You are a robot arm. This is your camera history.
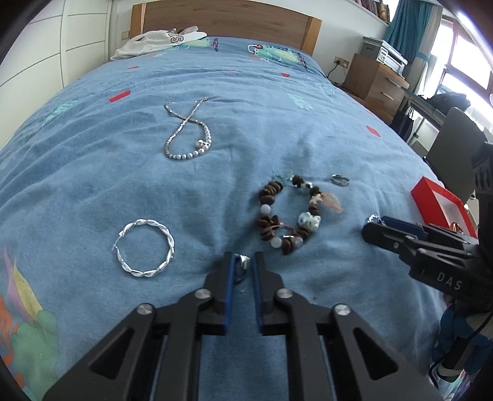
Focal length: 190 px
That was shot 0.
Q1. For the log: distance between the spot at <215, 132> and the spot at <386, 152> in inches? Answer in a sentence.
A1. As the crow flies, the spot at <215, 132> to the spot at <386, 152> is 13.0 inches.

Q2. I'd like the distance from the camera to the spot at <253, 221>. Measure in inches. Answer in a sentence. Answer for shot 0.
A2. From the look of it, the spot at <253, 221> is 5.1 inches from the camera.

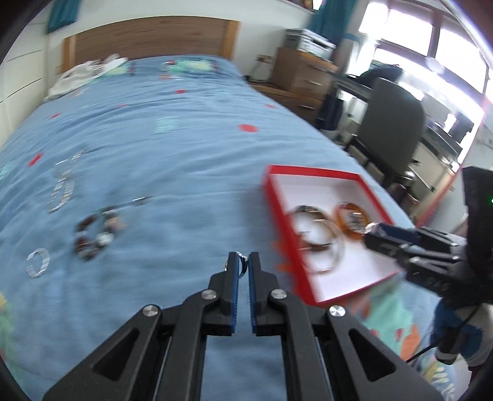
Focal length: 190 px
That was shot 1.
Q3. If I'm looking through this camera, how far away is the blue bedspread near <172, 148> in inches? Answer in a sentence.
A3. The blue bedspread near <172, 148> appears at a camera distance of 12.3 inches.

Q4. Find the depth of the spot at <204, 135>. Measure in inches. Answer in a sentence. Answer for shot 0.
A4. The camera sees the spot at <204, 135> at a depth of 7.1 inches.

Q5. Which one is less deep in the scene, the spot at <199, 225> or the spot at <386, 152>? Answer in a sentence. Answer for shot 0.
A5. Measured from the camera, the closer of the spot at <199, 225> and the spot at <386, 152> is the spot at <199, 225>.

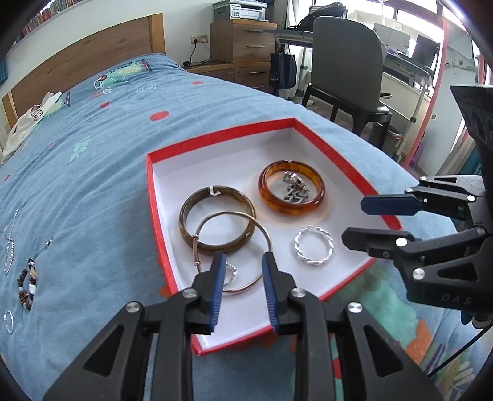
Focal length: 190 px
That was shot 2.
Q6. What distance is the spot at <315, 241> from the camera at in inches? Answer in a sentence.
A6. The distance between the lens and the spot at <315, 241> is 6.7 inches.

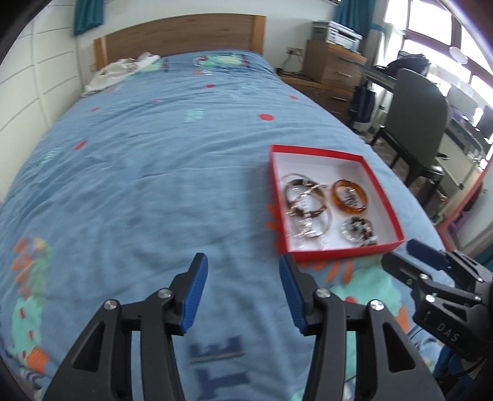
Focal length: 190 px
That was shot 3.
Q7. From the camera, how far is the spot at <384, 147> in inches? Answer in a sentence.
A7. The spot at <384, 147> has a depth from the camera of 60.2 inches.

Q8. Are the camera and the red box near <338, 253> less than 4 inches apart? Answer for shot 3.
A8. Nope.

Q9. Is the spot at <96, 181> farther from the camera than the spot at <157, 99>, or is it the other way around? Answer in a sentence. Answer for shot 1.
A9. Of the spot at <96, 181> and the spot at <157, 99>, the one with the larger depth is the spot at <157, 99>.

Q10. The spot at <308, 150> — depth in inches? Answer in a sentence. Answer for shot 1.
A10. The spot at <308, 150> has a depth from the camera of 16.2 inches.

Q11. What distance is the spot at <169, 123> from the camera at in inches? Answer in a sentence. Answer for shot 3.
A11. The picture puts the spot at <169, 123> at a depth of 16.9 inches.

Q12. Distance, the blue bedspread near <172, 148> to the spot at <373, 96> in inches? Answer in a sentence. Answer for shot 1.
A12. From the blue bedspread near <172, 148> to the spot at <373, 96> it is 43.0 inches.

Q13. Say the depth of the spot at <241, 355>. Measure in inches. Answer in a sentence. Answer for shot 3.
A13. The distance between the lens and the spot at <241, 355> is 6.2 inches.

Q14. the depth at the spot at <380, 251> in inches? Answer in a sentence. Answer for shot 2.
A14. From the look of it, the spot at <380, 251> is 3.7 inches from the camera.

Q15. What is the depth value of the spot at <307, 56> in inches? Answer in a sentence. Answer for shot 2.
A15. The spot at <307, 56> is at a depth of 48.3 inches.

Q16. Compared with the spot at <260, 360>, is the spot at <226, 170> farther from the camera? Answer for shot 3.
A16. Yep.

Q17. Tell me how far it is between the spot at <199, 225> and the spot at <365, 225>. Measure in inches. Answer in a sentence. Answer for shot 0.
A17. The distance of the spot at <199, 225> from the spot at <365, 225> is about 5.2 inches.

